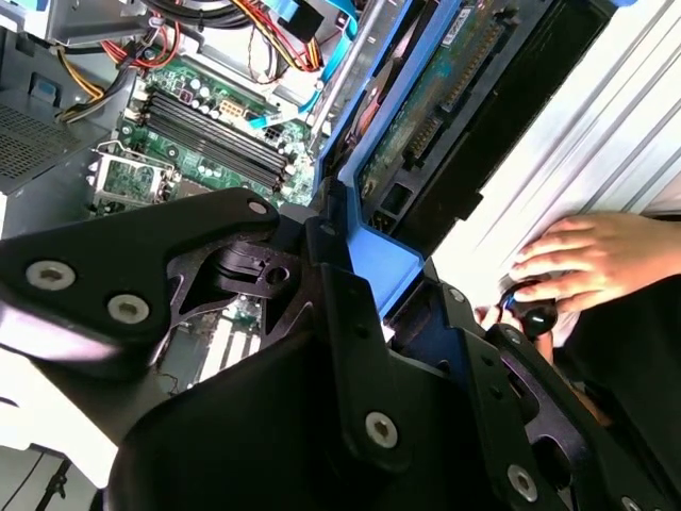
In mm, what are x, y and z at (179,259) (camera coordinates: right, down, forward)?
(-32, 1, 84)

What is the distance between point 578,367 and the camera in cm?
77.0

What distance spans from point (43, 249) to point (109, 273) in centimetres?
1.1

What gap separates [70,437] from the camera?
6.5 cm

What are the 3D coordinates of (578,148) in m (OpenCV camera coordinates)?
(0.241, -0.105, 0.420)

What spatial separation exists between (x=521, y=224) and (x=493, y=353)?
0.401 meters

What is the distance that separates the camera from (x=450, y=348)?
0.341 ft

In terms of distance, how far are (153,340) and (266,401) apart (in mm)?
20

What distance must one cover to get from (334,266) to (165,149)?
0.352 metres

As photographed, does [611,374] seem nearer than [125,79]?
No

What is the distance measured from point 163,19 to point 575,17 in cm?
31.0

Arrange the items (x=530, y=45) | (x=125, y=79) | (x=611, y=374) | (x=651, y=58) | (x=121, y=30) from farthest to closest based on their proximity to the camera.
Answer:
(x=611, y=374) > (x=651, y=58) > (x=125, y=79) > (x=121, y=30) > (x=530, y=45)

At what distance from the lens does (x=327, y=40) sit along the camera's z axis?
0.347m

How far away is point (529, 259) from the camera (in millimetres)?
464

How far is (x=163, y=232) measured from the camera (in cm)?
8.5

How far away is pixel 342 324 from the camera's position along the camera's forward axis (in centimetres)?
8.2

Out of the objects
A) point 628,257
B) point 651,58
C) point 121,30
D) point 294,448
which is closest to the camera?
point 294,448

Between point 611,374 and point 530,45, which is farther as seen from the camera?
point 611,374

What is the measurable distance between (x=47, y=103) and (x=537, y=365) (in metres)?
0.447

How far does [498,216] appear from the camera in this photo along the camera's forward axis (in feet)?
1.500

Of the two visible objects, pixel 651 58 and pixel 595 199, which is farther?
pixel 595 199

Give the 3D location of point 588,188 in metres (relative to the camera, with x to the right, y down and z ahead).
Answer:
(0.264, -0.068, 0.441)

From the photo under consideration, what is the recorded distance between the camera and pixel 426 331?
0.123 m
